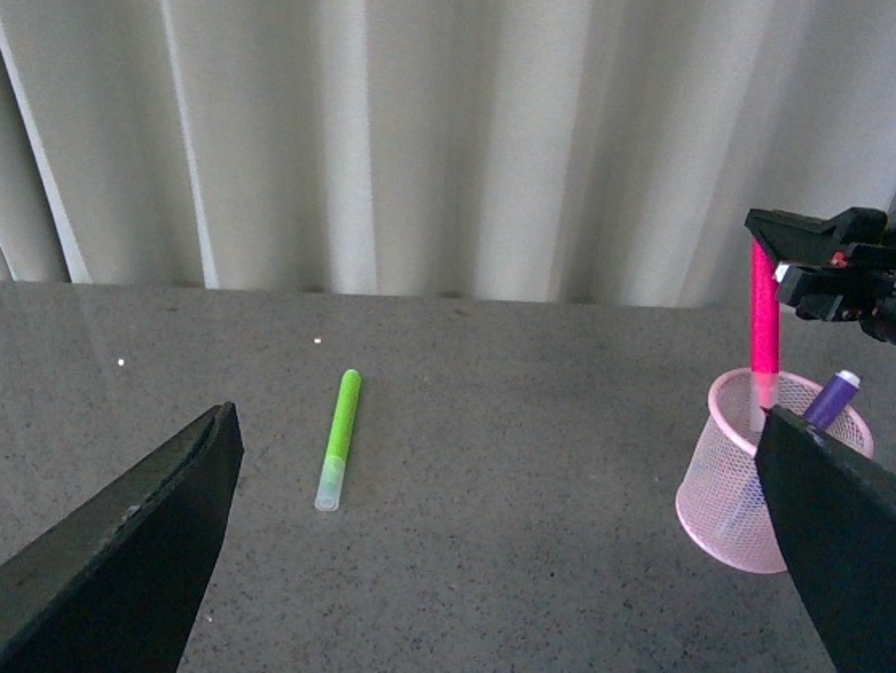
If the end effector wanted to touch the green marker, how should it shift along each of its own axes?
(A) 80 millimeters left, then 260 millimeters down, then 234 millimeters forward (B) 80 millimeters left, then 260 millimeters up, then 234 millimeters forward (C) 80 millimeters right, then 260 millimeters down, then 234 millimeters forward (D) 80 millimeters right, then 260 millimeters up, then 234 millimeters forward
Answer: (A)
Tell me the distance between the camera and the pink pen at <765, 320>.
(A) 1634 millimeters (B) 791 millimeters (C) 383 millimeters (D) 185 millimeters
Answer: (C)
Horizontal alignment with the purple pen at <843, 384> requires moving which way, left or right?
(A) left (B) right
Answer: (B)
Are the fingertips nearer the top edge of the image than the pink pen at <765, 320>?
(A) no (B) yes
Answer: (A)
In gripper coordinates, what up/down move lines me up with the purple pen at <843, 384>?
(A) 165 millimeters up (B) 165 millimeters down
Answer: (B)
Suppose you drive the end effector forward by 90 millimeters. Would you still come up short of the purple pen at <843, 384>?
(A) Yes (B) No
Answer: (A)
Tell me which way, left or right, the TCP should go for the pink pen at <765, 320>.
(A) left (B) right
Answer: (B)
